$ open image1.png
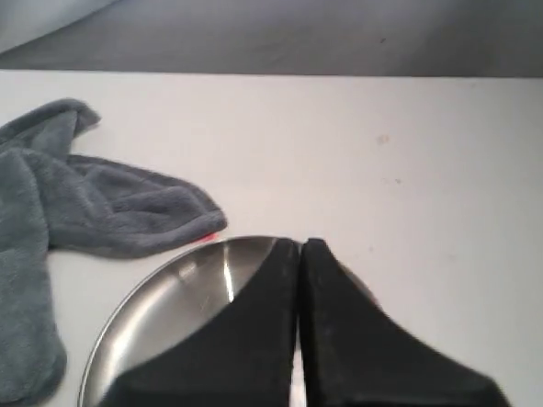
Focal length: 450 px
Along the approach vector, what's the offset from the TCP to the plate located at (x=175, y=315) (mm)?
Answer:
246
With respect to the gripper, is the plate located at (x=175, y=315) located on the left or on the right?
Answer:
left
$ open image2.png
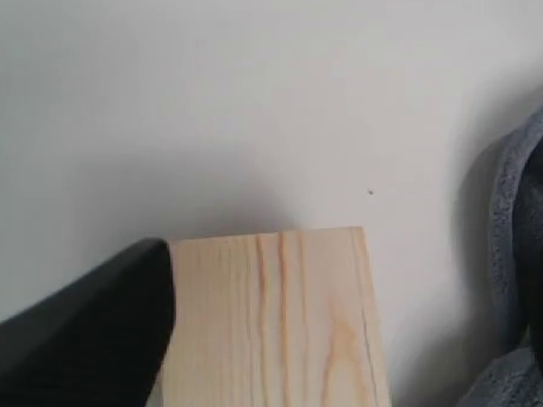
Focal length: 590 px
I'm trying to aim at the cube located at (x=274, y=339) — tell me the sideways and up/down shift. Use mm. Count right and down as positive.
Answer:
[-27, 65]
